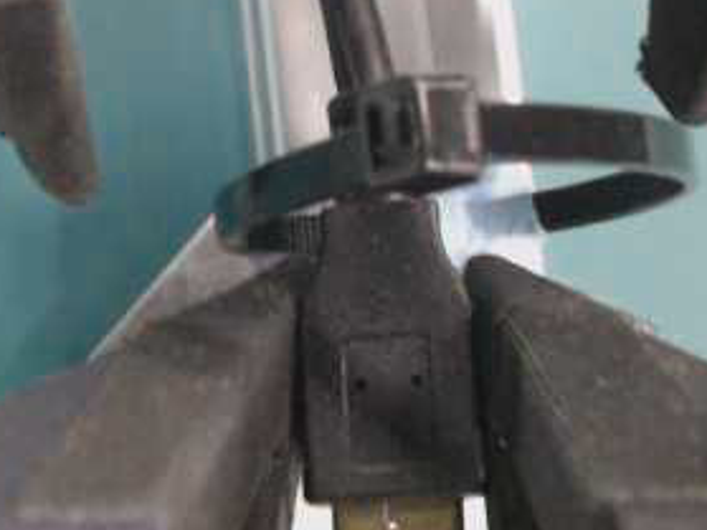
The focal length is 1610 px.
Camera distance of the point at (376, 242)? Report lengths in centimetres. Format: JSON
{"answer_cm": 12.9}
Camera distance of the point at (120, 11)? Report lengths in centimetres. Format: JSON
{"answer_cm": 20.5}
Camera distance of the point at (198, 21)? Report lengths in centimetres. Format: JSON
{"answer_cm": 20.6}
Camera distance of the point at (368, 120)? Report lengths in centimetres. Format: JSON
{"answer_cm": 10.9}
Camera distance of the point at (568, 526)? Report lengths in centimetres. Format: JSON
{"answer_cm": 9.1}
